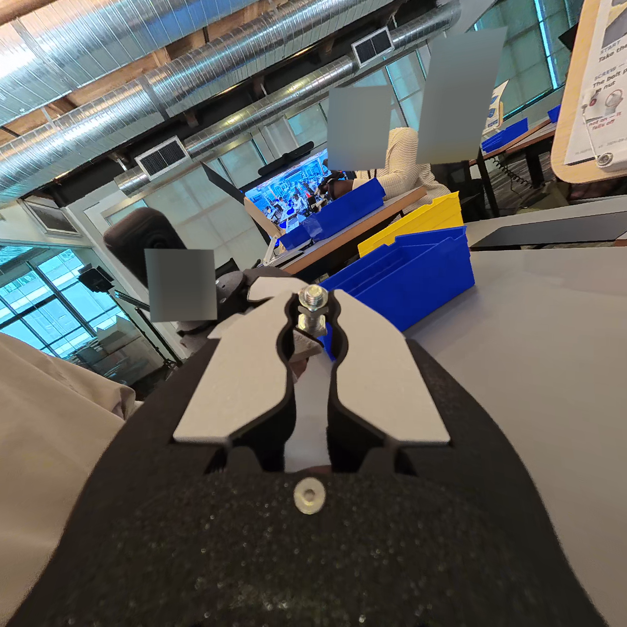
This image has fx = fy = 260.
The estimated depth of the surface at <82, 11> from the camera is 1.84 m.
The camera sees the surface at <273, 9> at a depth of 2.69 m.
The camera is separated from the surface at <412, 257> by 0.59 m.
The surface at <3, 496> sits 0.20 m from the camera.
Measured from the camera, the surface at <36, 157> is 2.57 m away.
